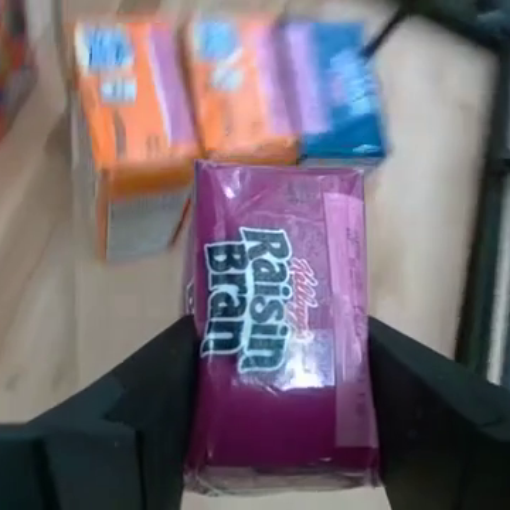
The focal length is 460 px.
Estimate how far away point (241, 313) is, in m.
0.090
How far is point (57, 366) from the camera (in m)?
0.296
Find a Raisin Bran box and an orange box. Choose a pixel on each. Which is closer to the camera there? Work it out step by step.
Raisin Bran box: pixel (282, 438), depth ≈ 8.5 cm
Orange box: pixel (245, 129), depth ≈ 18.6 cm
Depths: 8.5 < 18.6
Closer to the camera: Raisin Bran box
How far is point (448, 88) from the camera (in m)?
0.450
